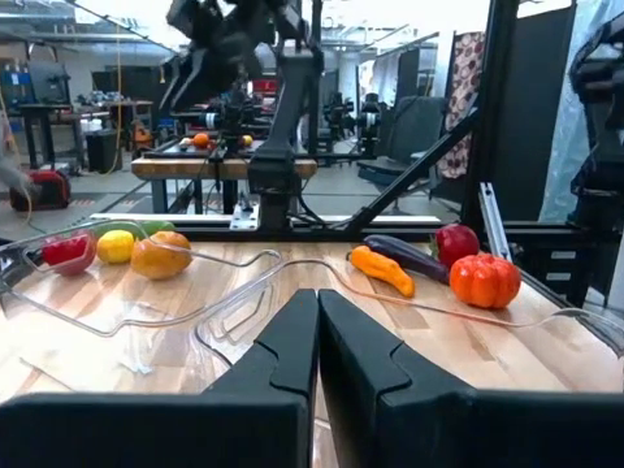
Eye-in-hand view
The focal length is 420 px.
Can you tell how far the spot at (501,69) is from the camera?
Answer:
70.9 centimetres
I want to know how far the spot at (167,268) is from the camera.
Answer:
58.5 centimetres
What distance separates the spot at (238,167) from the camera?
Answer:
174.2 centimetres
The spot at (277,141): less than 40 centimetres from camera?
Answer:
nope
farther from camera: the spot at (108,81) than the spot at (44,198)?
Answer:
yep
distance from the spot at (108,81) to the spot at (238,167)?
Answer:
369.3 centimetres
What is the distance between the camera and the spot at (193,86)?
Answer:
50.8 centimetres
